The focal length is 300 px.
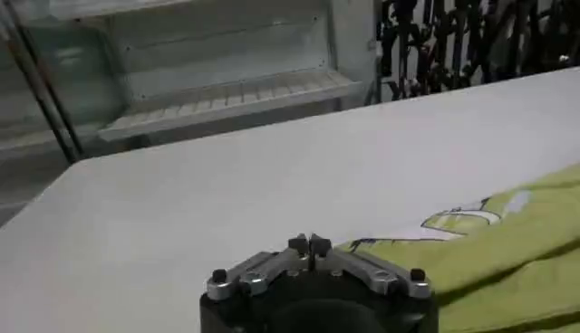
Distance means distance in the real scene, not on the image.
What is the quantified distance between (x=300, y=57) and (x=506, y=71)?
0.919m

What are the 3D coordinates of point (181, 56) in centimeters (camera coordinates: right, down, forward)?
(-45.4, -47.4, 123.9)

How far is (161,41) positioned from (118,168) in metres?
0.893

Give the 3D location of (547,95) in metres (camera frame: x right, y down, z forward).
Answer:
(0.475, -0.139, 0.549)

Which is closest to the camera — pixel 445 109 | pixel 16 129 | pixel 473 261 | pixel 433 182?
pixel 473 261

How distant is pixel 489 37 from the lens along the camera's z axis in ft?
4.439

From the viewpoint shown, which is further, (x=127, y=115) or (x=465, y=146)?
(x=127, y=115)

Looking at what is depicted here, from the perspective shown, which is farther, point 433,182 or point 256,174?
point 256,174

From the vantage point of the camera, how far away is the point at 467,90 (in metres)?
0.625

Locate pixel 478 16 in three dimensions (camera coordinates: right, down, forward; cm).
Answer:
(80.1, -65.9, 127.0)

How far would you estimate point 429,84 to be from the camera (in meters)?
1.231

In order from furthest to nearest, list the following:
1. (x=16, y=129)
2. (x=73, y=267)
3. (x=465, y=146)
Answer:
(x=16, y=129)
(x=465, y=146)
(x=73, y=267)

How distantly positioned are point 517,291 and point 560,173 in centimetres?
18.3

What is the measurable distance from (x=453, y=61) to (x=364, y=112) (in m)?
0.918

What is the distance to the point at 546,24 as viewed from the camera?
49.06 inches

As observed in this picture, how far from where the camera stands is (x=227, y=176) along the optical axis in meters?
0.435

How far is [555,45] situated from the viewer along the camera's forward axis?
119.4cm

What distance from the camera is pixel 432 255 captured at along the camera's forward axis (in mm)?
242

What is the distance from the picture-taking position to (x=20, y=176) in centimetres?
128.9

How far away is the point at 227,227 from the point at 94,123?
90.7 cm

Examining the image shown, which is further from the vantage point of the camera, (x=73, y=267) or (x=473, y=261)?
(x=73, y=267)

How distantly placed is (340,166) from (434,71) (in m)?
1.037

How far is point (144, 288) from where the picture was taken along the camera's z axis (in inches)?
10.45
